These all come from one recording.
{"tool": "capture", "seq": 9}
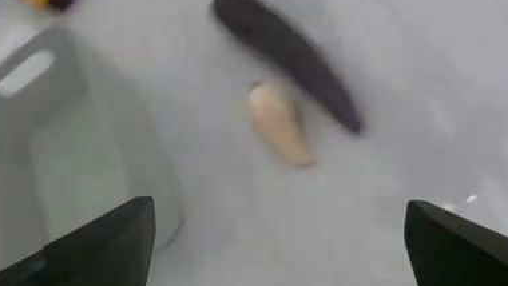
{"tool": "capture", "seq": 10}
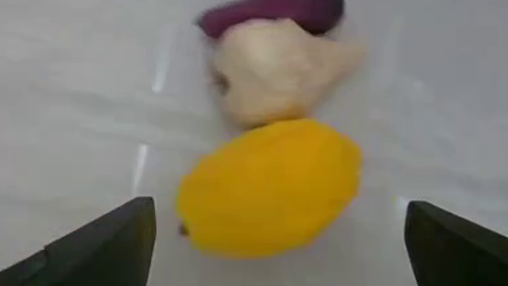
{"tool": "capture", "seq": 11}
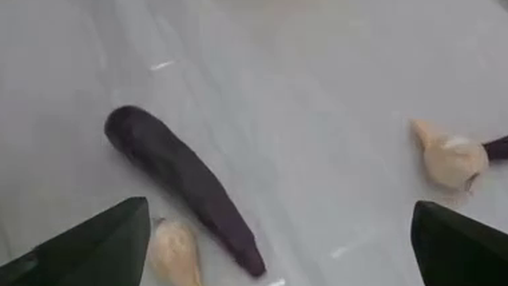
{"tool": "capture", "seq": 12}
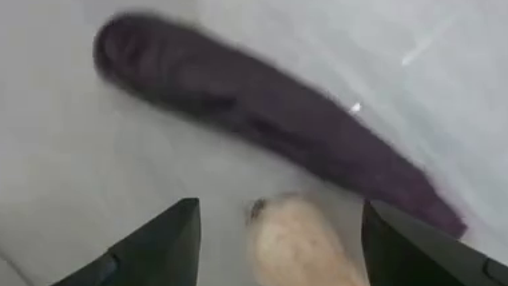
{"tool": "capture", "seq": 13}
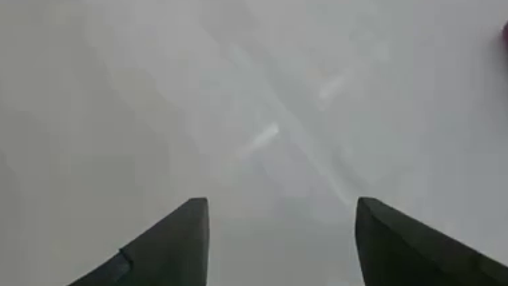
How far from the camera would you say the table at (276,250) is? The distance from the camera to the table at (276,250) comes out to 27.7 centimetres.
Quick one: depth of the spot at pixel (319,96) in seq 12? Along the camera's viewing axis, the spot at pixel (319,96) in seq 12 is 16.7 centimetres out.
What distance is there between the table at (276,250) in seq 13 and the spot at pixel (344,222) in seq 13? In the real scene, the table at (276,250) in seq 13 and the spot at pixel (344,222) in seq 13 are separated by 4.7 centimetres, point to point.
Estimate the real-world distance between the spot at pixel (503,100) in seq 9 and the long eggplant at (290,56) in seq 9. Straight-line distance, the spot at pixel (503,100) in seq 9 to the long eggplant at (290,56) in seq 9: 14.3 centimetres.
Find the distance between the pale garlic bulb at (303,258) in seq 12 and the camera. The z-distance from the camera to the pale garlic bulb at (303,258) in seq 12 is 15.4 centimetres.
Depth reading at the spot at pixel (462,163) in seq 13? The spot at pixel (462,163) in seq 13 appears at a camera distance of 27.9 centimetres.
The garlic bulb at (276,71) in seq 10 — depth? In camera coordinates, the garlic bulb at (276,71) in seq 10 has a depth of 16.1 centimetres.
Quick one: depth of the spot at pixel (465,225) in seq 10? From the lens, the spot at pixel (465,225) in seq 10 is about 9.1 centimetres away.
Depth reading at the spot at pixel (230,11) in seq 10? The range from the camera to the spot at pixel (230,11) in seq 10 is 18.0 centimetres.
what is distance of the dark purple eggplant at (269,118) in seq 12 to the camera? From the lens, the dark purple eggplant at (269,118) in seq 12 is about 16.4 centimetres away.
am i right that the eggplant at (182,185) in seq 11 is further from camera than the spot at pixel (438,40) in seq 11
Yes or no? No.
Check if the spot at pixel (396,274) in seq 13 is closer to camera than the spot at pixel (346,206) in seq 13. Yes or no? Yes.
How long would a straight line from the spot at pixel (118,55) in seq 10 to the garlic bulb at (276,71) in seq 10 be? Taking depth into account, the spot at pixel (118,55) in seq 10 and the garlic bulb at (276,71) in seq 10 are 7.6 centimetres apart.
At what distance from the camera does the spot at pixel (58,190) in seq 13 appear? The distance from the camera to the spot at pixel (58,190) in seq 13 comes out to 29.2 centimetres.
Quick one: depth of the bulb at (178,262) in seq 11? The bulb at (178,262) in seq 11 lies at roughly 28.2 centimetres from the camera.
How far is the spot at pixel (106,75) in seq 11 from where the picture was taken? The photo places the spot at pixel (106,75) in seq 11 at a depth of 39.2 centimetres.
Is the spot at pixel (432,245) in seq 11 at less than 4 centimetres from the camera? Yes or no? No.
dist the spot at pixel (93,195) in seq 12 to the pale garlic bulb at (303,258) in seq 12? A string stretched from the spot at pixel (93,195) in seq 12 to the pale garlic bulb at (303,258) in seq 12 would measure 11.1 centimetres.
